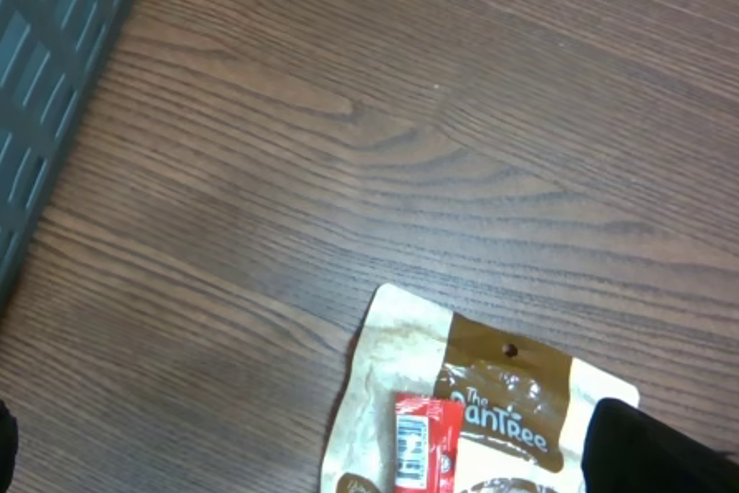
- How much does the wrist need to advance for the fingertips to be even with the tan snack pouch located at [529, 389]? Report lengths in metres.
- 0.145m
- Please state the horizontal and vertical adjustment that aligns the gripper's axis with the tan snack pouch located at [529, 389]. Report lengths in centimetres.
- right: 12.5cm, down: 12.0cm
